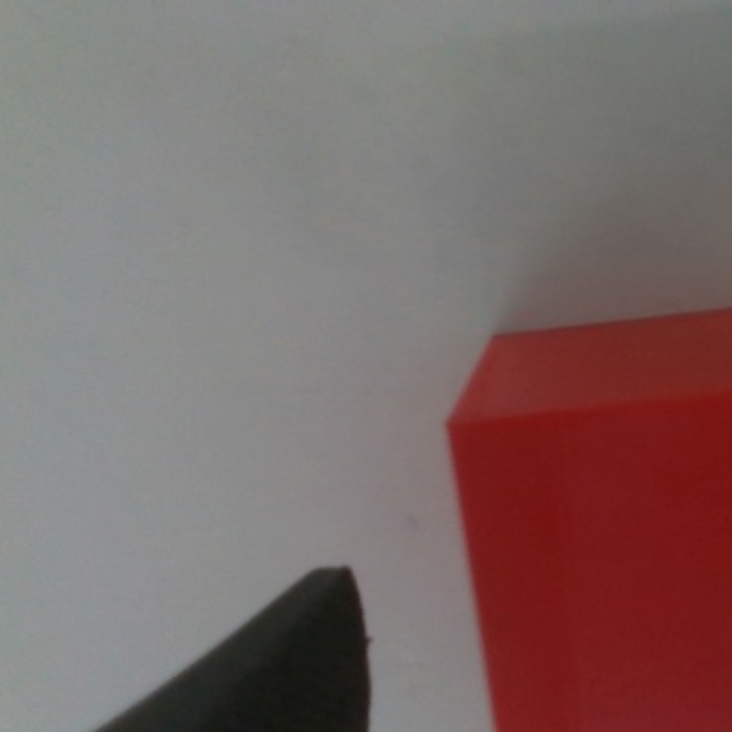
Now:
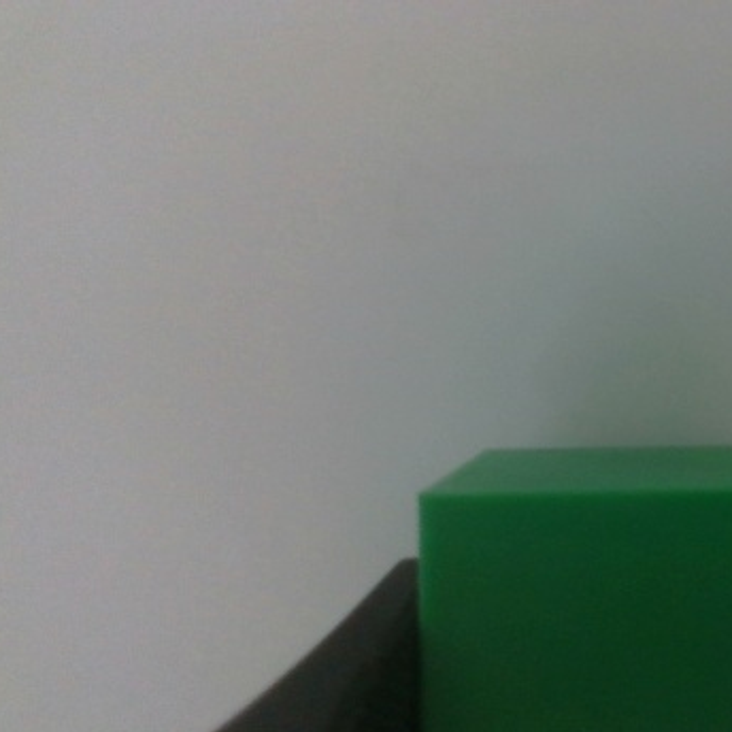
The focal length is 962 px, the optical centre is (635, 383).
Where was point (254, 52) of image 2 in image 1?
out of view
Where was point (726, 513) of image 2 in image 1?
moved
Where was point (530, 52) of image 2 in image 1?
out of view
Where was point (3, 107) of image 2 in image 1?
out of view
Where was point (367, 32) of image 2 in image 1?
out of view
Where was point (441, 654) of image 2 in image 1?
on the gripper
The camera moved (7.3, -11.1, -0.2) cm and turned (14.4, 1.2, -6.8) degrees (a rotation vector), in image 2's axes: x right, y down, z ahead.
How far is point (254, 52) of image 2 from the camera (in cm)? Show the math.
In image 1: out of view, so can't triangulate
Estimated depth: about 16.7 cm
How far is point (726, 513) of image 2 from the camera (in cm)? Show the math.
In image 1: it moved, so can't triangulate
Estimated depth: about 10.4 cm
